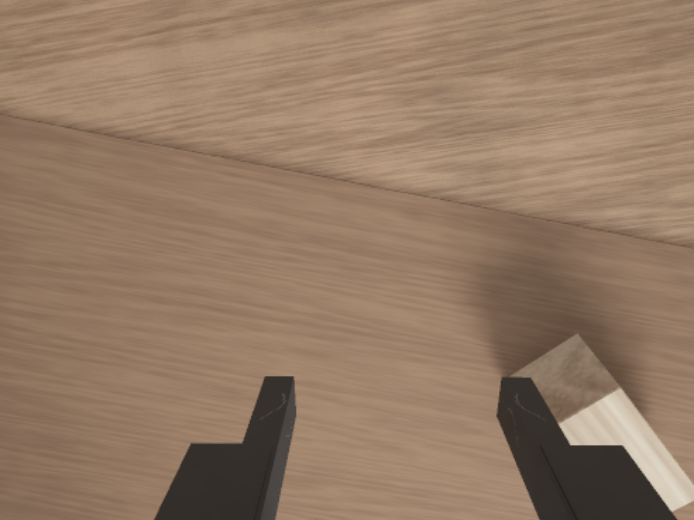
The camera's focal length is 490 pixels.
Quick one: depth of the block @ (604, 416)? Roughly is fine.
Approximately 18 cm

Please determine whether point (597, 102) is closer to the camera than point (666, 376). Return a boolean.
True

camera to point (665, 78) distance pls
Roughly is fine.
Approximately 18 cm

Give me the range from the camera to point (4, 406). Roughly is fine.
Approximately 25 cm

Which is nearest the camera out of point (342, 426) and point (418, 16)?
Point (418, 16)

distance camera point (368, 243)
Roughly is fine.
Approximately 21 cm

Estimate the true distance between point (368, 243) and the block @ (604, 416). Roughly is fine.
Approximately 11 cm

